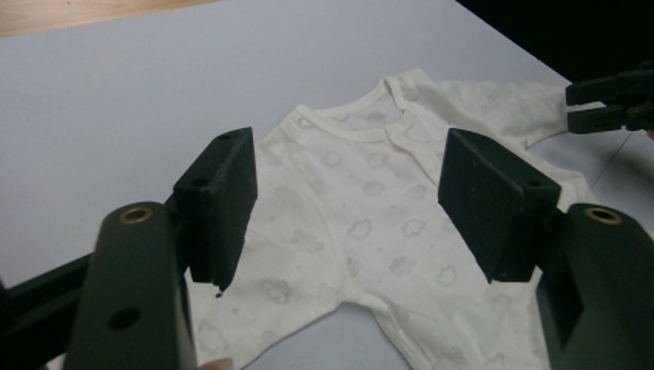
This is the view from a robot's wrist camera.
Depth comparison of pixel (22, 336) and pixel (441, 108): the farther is pixel (441, 108).
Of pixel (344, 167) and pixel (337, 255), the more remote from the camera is pixel (344, 167).
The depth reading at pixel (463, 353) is 20.5 centimeters.
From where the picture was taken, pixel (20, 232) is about 18.4 centimeters away.
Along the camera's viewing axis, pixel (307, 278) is 20.7 centimeters out.
